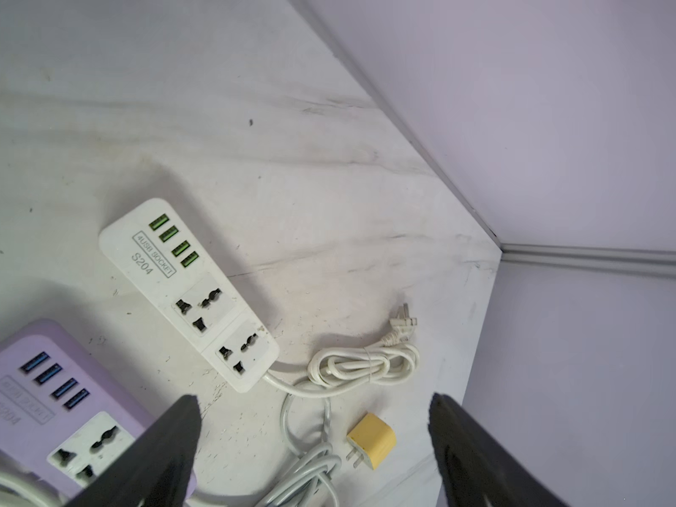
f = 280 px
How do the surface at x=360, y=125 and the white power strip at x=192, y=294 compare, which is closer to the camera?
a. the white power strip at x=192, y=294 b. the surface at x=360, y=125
a.
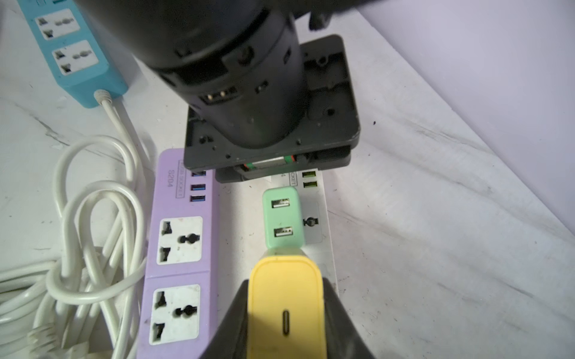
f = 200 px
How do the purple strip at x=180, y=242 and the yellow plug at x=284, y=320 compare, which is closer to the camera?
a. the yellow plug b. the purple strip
a.
